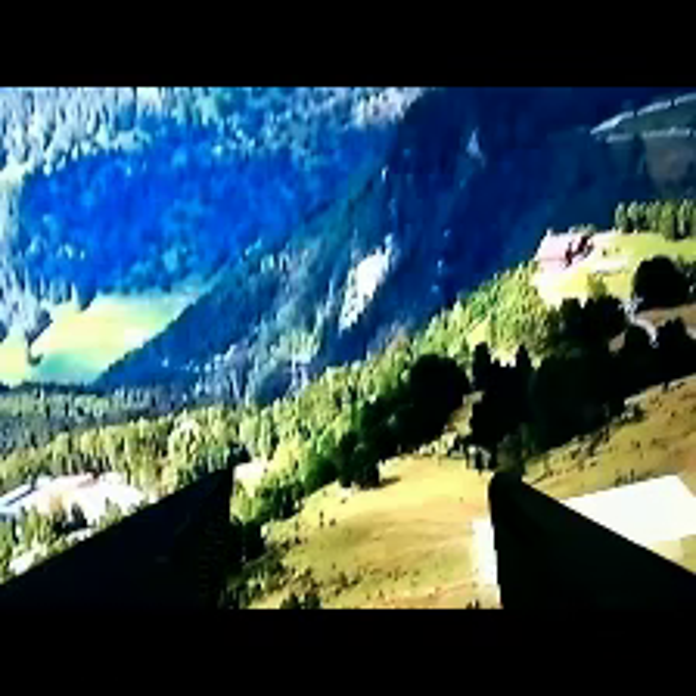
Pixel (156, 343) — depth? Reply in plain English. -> It's 339 mm away.
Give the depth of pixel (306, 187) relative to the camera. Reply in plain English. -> 339 mm from the camera.
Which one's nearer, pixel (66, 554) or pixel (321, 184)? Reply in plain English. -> That's pixel (66, 554).
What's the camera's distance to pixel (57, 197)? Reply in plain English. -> Around 328 mm.
